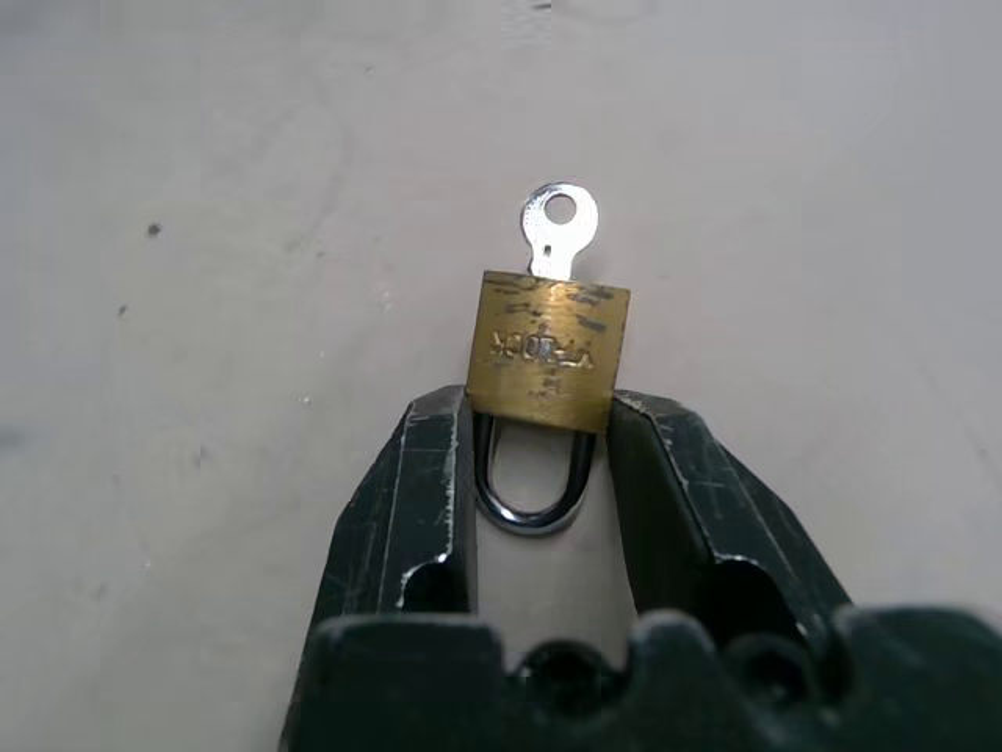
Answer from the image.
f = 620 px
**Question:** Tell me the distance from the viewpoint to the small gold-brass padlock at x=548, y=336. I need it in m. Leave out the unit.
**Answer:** 0.100

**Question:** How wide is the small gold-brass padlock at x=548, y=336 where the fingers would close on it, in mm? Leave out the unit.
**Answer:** 24

